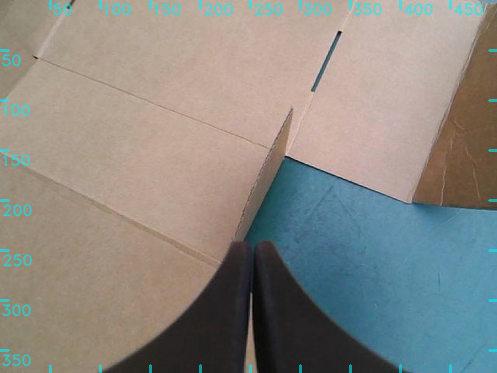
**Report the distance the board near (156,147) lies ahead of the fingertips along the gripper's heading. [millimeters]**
226

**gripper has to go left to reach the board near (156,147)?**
Yes

